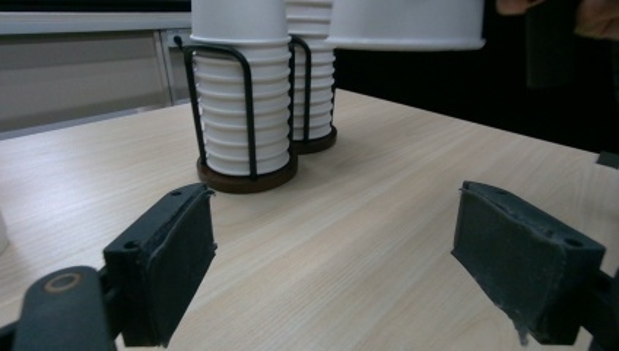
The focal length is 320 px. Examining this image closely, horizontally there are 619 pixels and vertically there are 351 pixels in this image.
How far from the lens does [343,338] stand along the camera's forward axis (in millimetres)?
177

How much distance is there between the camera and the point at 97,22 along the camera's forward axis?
4.358ft

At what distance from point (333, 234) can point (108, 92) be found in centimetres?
160.1

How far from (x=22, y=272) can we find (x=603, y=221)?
0.46 meters

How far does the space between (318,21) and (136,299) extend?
32.3 centimetres

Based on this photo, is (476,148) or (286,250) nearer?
(286,250)

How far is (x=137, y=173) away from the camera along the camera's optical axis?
13.19 inches

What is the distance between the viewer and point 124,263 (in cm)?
6.2

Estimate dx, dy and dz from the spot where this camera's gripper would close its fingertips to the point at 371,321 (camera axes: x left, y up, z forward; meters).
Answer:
(-0.027, -0.078, 0.073)

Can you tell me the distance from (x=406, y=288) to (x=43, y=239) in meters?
0.27

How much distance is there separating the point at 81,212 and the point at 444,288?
297 mm

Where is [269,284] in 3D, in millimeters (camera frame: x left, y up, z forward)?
(26, -71, 209)

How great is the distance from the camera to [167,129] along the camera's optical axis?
0.45 metres

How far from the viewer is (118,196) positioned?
0.970 feet

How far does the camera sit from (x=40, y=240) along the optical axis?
241 mm

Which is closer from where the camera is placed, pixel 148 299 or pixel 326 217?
pixel 148 299

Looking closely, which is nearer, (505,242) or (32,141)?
(505,242)

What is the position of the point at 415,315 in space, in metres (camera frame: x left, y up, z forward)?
(-0.064, -0.084, 0.191)

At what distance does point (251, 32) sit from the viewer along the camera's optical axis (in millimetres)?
250

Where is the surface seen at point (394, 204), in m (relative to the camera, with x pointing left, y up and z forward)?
(-0.079, -0.026, 0.293)

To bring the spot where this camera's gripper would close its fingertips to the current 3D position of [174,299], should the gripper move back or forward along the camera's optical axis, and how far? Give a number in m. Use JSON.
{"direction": "back", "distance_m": 0.039}

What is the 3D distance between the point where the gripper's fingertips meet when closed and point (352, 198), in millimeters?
191

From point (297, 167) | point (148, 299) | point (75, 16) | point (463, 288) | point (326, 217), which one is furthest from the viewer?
point (75, 16)

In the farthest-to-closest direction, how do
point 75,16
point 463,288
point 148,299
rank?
point 75,16, point 463,288, point 148,299

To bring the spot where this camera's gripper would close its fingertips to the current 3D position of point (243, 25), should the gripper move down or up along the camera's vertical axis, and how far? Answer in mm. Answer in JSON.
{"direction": "up", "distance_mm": 125}

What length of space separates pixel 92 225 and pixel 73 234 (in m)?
0.01

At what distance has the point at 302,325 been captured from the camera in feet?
0.60
